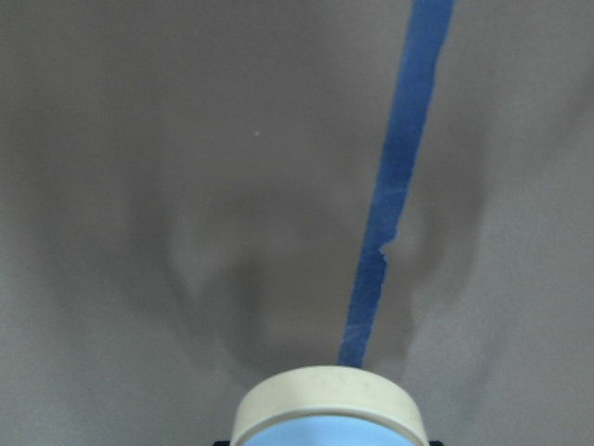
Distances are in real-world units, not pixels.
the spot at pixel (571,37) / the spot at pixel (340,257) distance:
0.09 m
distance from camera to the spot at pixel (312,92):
0.12 m
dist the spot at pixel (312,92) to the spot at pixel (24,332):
0.15 m
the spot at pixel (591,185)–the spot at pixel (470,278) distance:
0.04 m
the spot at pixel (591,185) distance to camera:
0.12 m
